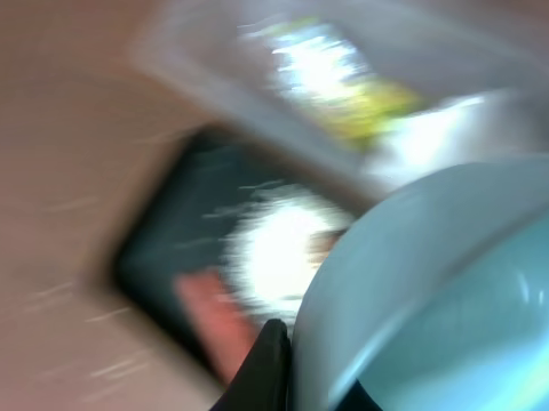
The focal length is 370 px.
The spot at (396,73) has a depth from the camera of 34.7 cm.
The z-distance from the camera to the spot at (261,300) is 35.1 cm.
Comparing how far the spot at (312,339) and the spot at (485,30) are from the camera, the nearer is the spot at (312,339).
From where the picture was taken, the spot at (329,169) is about 35.4 cm away.
From the spot at (261,300) to the spot at (329,169) it is 14.1 cm.
Between the spot at (532,73) and the spot at (485,30), the distance is 5.9 cm.
The direct distance between the spot at (331,118) and the spot at (312,339) works out to 30.9 cm.
